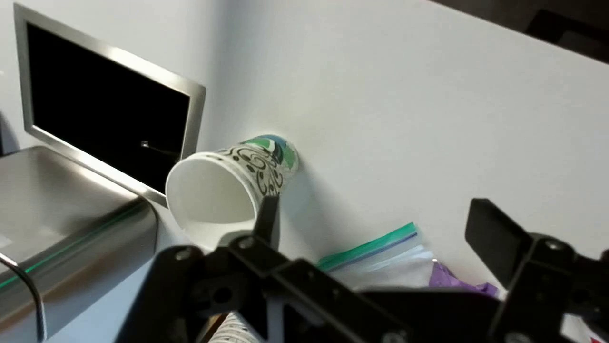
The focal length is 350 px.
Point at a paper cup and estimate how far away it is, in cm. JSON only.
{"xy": [221, 181], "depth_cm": 31.9}
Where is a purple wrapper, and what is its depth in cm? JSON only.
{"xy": [443, 279], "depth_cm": 36.1}
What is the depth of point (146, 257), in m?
0.512
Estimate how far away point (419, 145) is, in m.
0.332
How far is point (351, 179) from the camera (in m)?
0.371
